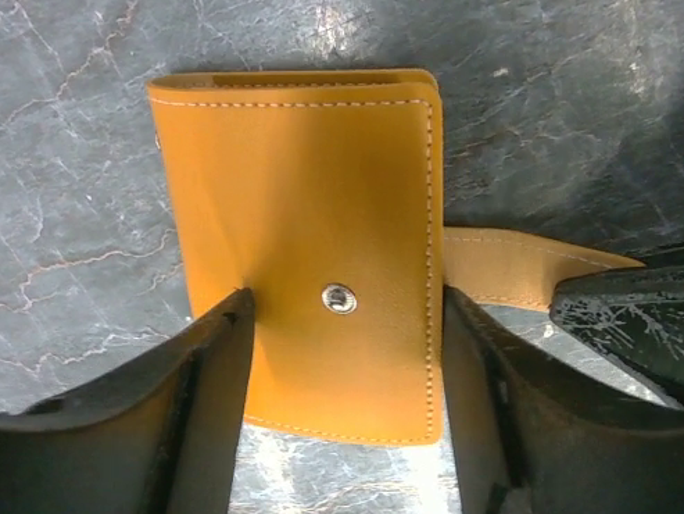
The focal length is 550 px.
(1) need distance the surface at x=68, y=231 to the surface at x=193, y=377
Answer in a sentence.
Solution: The real-world distance between the surface at x=68, y=231 and the surface at x=193, y=377 is approximately 11.1 centimetres.
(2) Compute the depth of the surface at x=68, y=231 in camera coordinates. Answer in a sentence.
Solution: The estimated depth of the surface at x=68, y=231 from the camera is 17.9 centimetres.
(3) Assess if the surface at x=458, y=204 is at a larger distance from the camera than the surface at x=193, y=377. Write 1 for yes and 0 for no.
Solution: 1
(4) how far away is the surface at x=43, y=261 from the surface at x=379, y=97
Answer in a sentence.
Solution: The real-world distance between the surface at x=379, y=97 and the surface at x=43, y=261 is approximately 13.7 centimetres.
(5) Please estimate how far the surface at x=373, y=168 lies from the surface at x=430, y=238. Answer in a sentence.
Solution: The 3D distance between the surface at x=373, y=168 and the surface at x=430, y=238 comes to 2.2 centimetres.
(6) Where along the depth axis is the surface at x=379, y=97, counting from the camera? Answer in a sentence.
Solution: The surface at x=379, y=97 sits 11.5 centimetres from the camera.
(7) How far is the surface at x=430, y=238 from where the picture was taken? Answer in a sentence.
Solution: Measured from the camera, the surface at x=430, y=238 is 12.9 centimetres away.
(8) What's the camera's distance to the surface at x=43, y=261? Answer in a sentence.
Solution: In camera coordinates, the surface at x=43, y=261 has a depth of 18.8 centimetres.
